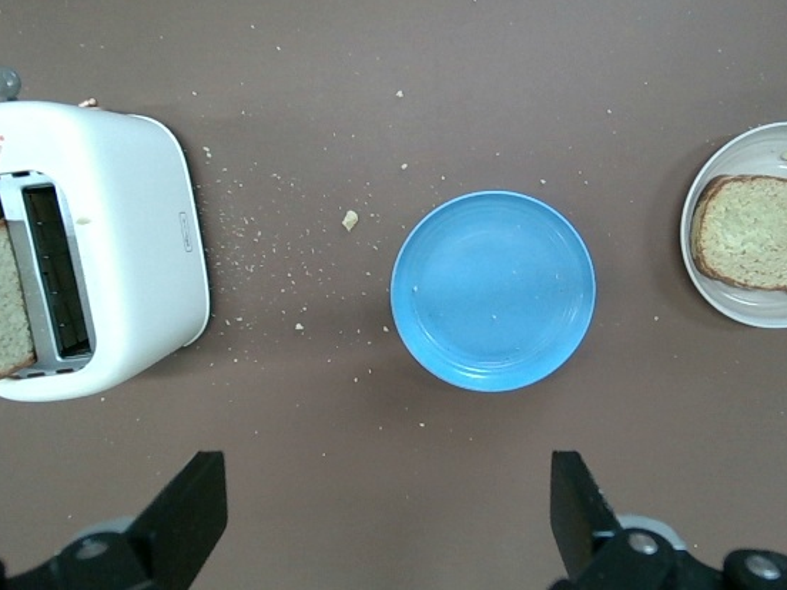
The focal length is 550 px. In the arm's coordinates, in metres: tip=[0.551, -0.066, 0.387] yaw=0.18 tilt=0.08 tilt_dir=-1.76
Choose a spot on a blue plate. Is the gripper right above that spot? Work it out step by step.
Blue plate: at (492, 294)
Spot straight below the gripper: (425, 255)
Error right in the picture ~ 0.066 m
Error up in the picture ~ -0.040 m
Picture right, in the arm's axes = (cos(yaw), sin(yaw)) = (cos(0.18), sin(0.18)) = (0.984, 0.179)
Picture up, in the arm's axes = (-sin(yaw), cos(yaw)) = (-0.179, 0.984)
Move = error right * picture right + error up * picture up = 0.066 * (0.984, 0.179) + (-0.040) * (-0.179, 0.984) = (0.072, -0.028) m
Goal = tip + move = (0.551, -0.066) + (0.072, -0.028) = (0.623, -0.094) m
Length of the move = sqrt(0.072**2 + (-0.028)**2) = 0.077 m
Lined up (within 0.02 m)? 0.077 >= 0.02, so no
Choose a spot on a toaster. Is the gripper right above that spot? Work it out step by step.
Toaster: at (89, 187)
Spot straight below the gripper: (425, 255)
Error right in the picture ~ -0.234 m
Error up in the picture ~ 0.076 m
Picture right, in the arm's axes = (cos(yaw), sin(yaw)) = (cos(0.18), sin(0.18)) = (0.984, 0.179)
Picture up, in the arm's axes = (-sin(yaw), cos(yaw)) = (-0.179, 0.984)
Move = error right * picture right + error up * picture up = -0.234 * (0.984, 0.179) + 0.076 * (-0.179, 0.984) = (-0.244, 0.033) m
Goal = tip + move = (0.551, -0.066) + (-0.244, 0.033) = (0.307, -0.033) m
Length of the move = sqrt((-0.244)**2 + 0.033**2) = 0.246 m
Lined up (within 0.02 m)? 0.246 >= 0.02, so no
